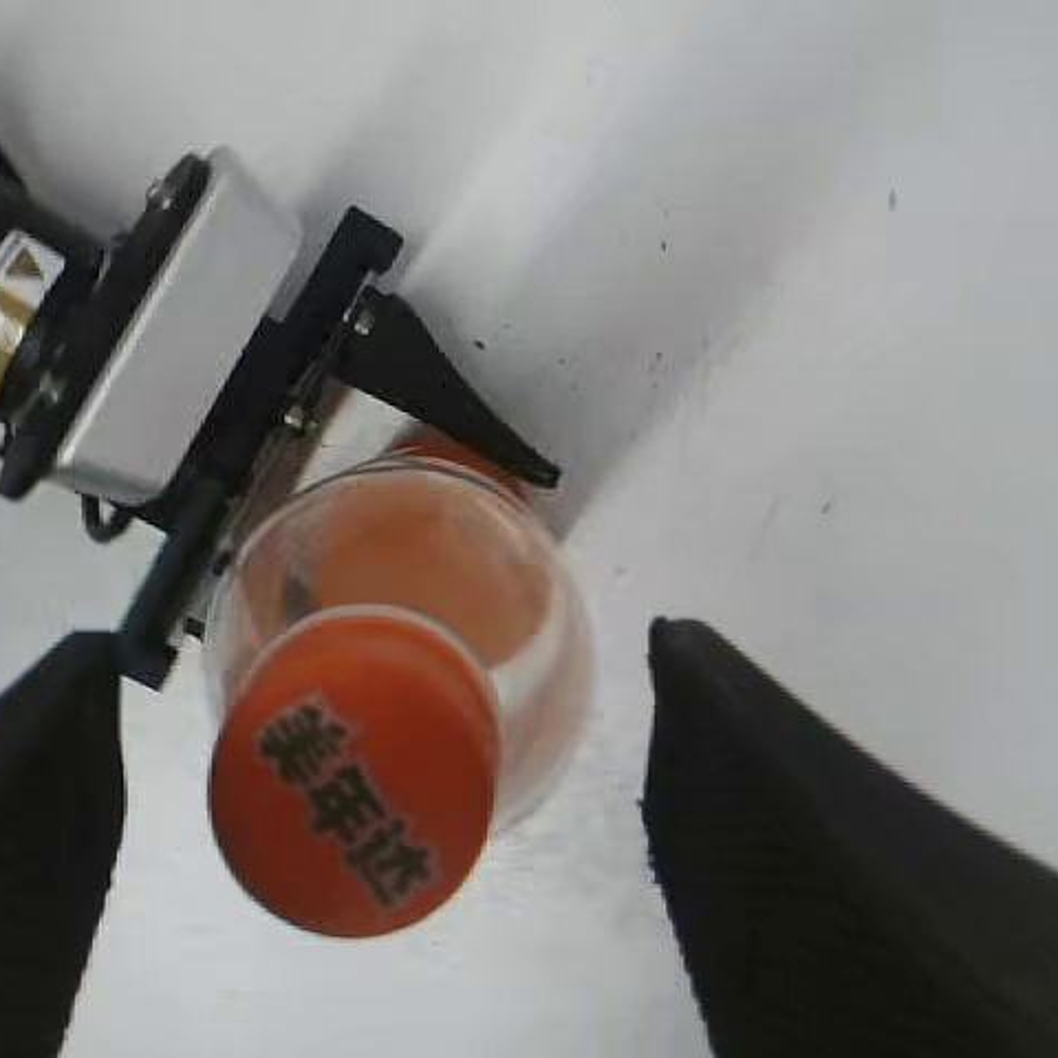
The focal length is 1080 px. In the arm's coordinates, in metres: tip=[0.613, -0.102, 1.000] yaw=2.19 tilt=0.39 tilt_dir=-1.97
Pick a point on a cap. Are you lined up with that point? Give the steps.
Cap: pixel (351, 772)
Where the gripper would land: (387, 714)
Gap right in the image ≈ -0.001 m
Gap up in the image ≈ -0.001 m
Image right, in the arm's axes = (cos(yaw), sin(yaw)) = (cos(2.19), sin(2.19)) = (-0.580, 0.814)
Image up, in the arm's axes = (-sin(yaw), cos(yaw)) = (-0.814, -0.580)
Move = gap right × image right + gap up × image up = -0.001 × (-0.580, 0.814) + (-0.001) × (-0.814, -0.580) = (0.001, 0.000) m
New position = tip + move = (0.613, -0.102) + (0.001, 0.000) = (0.614, -0.102) m
Length of the move = √(0.001² + 0.000²) = 0.001 m
Lined up (within 0.02 m)? 0.001 < 0.02, so yes
